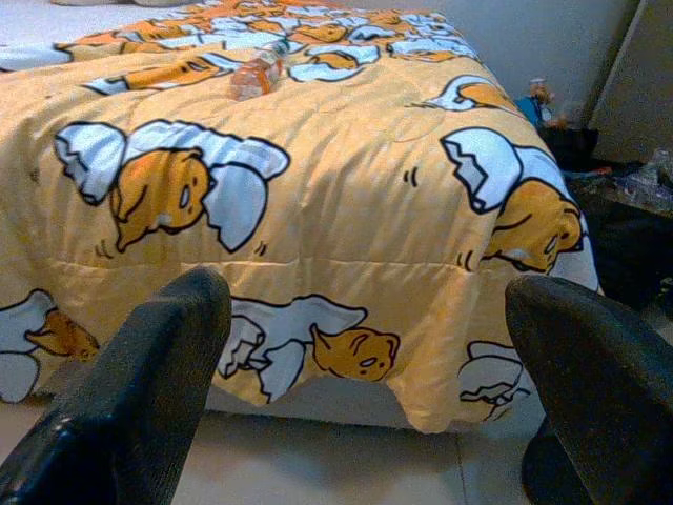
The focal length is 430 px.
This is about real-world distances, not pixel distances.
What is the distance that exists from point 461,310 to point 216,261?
1.043 feet

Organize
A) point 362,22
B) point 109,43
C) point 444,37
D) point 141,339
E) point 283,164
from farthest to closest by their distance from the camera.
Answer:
1. point 362,22
2. point 444,37
3. point 109,43
4. point 283,164
5. point 141,339

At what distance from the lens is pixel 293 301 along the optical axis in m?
0.566

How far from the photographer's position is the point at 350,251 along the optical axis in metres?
0.540

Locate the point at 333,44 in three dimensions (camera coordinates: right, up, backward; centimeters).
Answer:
(-0.3, 42.7, -89.4)

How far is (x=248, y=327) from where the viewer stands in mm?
573

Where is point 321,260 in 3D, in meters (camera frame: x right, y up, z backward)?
(-0.018, -0.017, -0.548)

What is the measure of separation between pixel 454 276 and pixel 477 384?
20.8 cm

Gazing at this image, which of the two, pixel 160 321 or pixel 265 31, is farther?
pixel 265 31

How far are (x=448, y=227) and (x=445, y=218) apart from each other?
1.3 centimetres

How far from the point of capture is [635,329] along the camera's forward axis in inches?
2.79

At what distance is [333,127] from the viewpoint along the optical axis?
54.5 cm

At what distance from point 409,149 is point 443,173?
0.050 metres

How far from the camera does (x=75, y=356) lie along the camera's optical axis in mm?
680

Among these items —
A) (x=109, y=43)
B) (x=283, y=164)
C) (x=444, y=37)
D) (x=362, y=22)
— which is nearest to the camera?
(x=283, y=164)

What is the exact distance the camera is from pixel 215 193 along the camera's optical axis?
0.519 m

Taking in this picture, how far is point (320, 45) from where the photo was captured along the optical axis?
32.99 inches

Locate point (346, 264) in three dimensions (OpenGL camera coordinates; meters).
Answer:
(0.014, -0.022, -0.549)

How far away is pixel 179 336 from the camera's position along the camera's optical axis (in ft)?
0.238

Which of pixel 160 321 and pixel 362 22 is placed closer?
pixel 160 321

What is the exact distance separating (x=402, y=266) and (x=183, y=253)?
0.283 metres

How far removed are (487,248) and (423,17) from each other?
102.4cm

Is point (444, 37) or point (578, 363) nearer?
point (578, 363)
